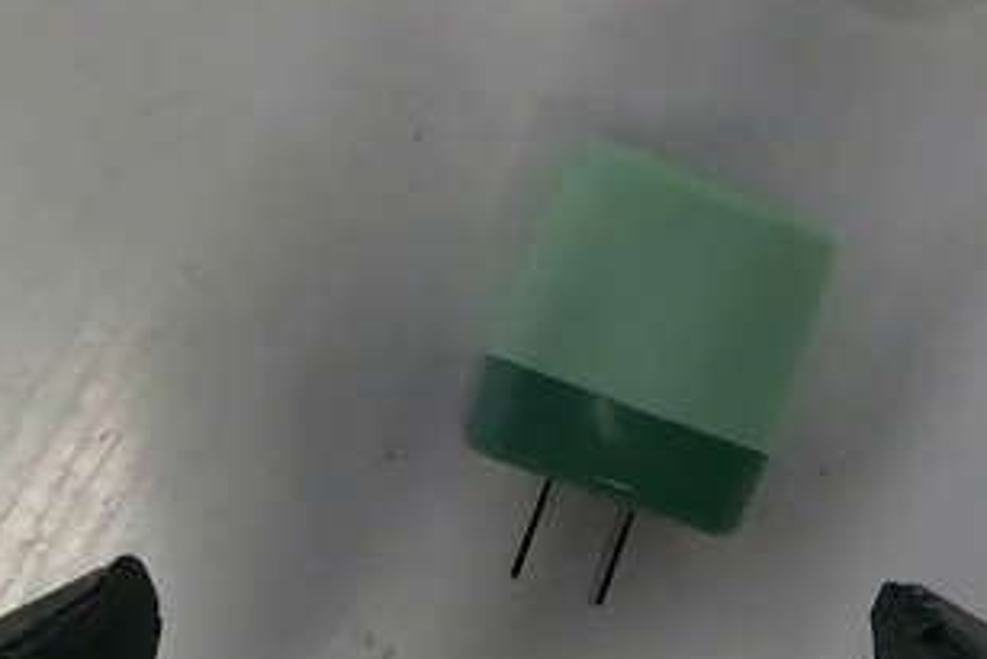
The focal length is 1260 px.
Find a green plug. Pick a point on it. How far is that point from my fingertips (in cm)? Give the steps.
Where the fingertips would meet: pixel (507, 608), depth ~ 14.9 cm
Green plug: pixel (638, 377), depth ~ 16.5 cm
Forward = object depth - fingertip depth = 16.5 - 14.9 = 1.6 cm
Right of the fingertips ~ 1.6 cm
Down from the fingertips ~ -2.8 cm
Distance = sqrt(forward**2 + right**2 + down**2) = sqrt(1.6**2 + 1.6**2 + (-2.8)**2) = 3.6 cm
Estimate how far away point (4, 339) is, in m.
0.180
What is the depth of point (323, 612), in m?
0.191
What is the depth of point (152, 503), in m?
0.185
